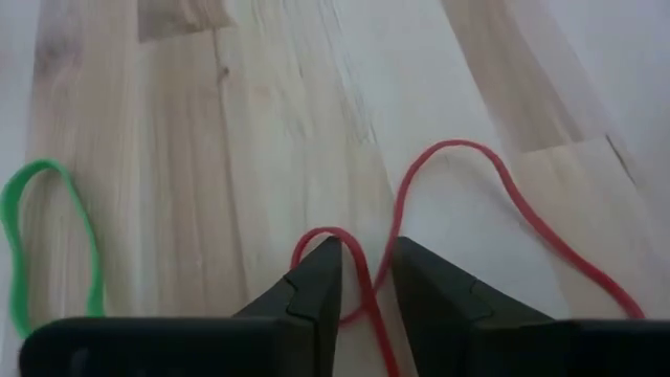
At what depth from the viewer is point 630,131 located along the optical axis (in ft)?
0.383

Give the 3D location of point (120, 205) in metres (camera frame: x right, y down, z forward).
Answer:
(-0.072, 0.005, 0.113)

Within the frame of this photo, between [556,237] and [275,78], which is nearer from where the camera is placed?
[556,237]

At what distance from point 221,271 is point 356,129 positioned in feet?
0.213

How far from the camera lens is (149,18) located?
139mm

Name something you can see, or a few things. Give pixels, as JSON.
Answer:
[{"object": "red band", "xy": [512, 190]}]

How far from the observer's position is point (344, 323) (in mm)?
99

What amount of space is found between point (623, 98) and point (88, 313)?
0.192m

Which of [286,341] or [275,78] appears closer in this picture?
[286,341]

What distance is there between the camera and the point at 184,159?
4.63 inches

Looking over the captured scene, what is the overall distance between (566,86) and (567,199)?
44mm

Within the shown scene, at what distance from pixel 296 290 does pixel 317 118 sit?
70 millimetres

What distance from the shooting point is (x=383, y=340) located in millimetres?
97

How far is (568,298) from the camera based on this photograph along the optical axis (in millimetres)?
100

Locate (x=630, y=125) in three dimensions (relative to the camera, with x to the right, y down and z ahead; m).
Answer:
(0.102, -0.023, 0.117)

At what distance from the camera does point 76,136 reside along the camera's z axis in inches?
4.79

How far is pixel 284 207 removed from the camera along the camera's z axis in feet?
0.365

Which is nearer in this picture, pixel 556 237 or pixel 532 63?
pixel 556 237
